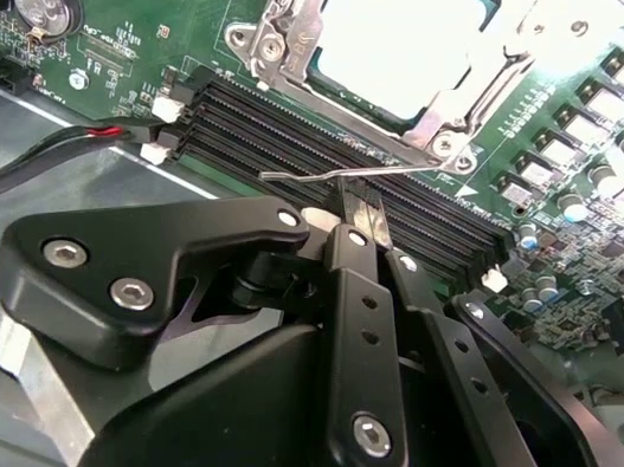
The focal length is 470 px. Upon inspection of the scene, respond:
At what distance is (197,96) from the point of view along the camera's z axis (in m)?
0.165

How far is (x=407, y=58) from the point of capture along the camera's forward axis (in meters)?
0.150

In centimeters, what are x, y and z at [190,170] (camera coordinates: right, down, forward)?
(-5.3, -2.7, 20.2)

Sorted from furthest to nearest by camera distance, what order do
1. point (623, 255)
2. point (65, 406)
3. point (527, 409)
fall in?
1. point (623, 255)
2. point (527, 409)
3. point (65, 406)

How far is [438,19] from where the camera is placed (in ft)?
0.464

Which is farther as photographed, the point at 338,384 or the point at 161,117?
the point at 161,117

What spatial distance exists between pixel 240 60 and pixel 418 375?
0.416 feet

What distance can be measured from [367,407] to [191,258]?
43mm

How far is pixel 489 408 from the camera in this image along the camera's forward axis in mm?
81

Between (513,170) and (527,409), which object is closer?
(527,409)

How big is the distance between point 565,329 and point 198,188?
18.4cm

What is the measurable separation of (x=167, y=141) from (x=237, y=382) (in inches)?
4.88

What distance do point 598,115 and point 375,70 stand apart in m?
0.076

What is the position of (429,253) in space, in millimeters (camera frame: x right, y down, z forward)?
(51, 9, 205)

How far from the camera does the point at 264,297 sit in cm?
11.4

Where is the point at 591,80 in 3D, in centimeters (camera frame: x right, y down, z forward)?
(9.1, -5.0, 15.2)

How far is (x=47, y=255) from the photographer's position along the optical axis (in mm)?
71

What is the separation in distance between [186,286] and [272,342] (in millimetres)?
25

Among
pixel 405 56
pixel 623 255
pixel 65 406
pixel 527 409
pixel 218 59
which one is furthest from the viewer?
pixel 623 255

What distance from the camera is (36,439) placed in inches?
4.59

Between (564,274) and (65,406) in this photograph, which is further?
(564,274)

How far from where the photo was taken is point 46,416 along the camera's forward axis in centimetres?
6.9

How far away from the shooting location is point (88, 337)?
0.222 feet
